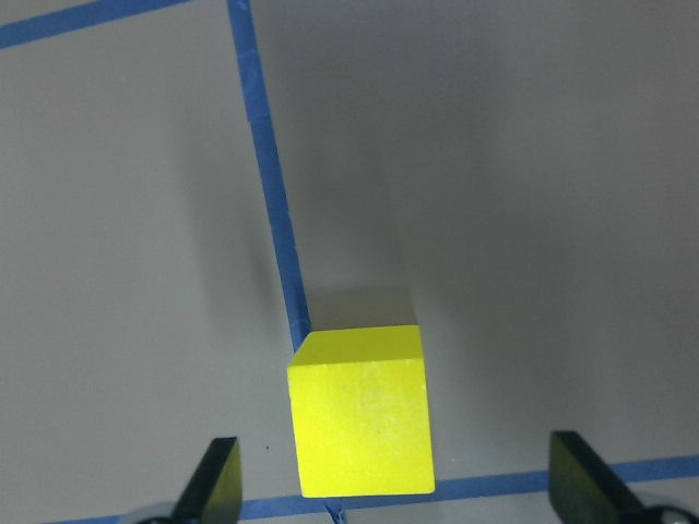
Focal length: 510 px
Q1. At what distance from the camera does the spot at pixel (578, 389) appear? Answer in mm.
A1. 221 mm

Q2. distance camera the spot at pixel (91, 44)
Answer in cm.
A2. 22.3 cm

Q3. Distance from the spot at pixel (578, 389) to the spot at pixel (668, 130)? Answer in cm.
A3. 11.4 cm

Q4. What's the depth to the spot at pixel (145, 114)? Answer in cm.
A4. 22.5 cm

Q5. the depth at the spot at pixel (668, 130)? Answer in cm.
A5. 20.3 cm

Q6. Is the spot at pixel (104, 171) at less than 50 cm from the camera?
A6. Yes

